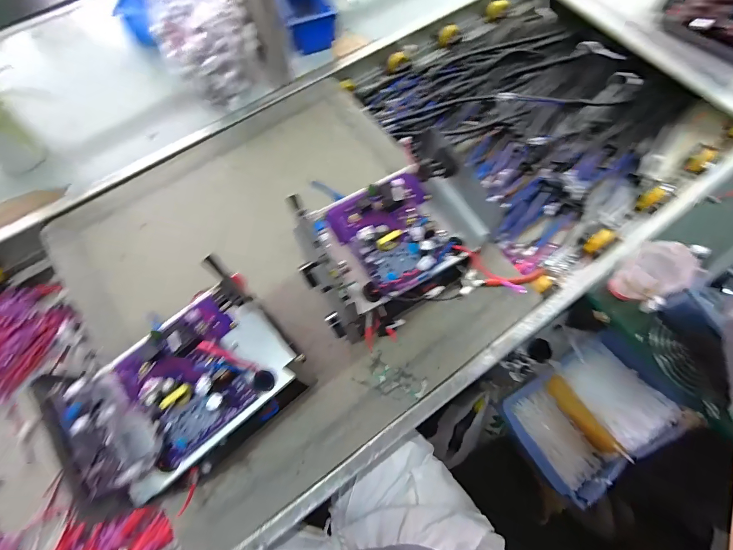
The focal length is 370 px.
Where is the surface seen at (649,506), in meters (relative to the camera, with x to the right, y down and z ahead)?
(0.763, 0.624, 0.995)

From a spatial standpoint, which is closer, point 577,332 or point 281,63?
point 577,332

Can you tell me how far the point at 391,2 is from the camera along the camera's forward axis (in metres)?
0.830

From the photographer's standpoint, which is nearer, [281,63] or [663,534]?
[281,63]

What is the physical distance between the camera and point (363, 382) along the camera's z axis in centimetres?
53.1

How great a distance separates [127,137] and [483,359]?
2.433ft

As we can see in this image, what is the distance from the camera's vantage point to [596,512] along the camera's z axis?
943 mm

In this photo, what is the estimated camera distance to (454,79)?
0.788m

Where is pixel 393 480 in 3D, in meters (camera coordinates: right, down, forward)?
(0.042, 0.315, 0.564)

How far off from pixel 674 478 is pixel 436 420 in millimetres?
627

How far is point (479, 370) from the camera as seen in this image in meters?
0.527

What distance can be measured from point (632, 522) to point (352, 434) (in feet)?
3.376

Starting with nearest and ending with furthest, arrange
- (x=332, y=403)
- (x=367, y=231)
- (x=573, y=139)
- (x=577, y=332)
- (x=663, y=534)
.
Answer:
(x=367, y=231) → (x=332, y=403) → (x=577, y=332) → (x=573, y=139) → (x=663, y=534)

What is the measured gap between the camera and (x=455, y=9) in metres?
0.843

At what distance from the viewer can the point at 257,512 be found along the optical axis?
0.481 metres

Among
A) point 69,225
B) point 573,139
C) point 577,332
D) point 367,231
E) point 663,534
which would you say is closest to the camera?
point 367,231

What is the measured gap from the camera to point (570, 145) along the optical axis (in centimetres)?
73.2

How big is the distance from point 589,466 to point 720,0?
898 mm

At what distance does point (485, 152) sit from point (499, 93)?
0.192 metres

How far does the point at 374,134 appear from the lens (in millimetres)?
685

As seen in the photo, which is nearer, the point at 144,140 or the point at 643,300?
the point at 643,300

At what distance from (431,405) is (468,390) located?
0.511 metres

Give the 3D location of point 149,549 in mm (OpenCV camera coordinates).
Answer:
(-294, 372, 499)
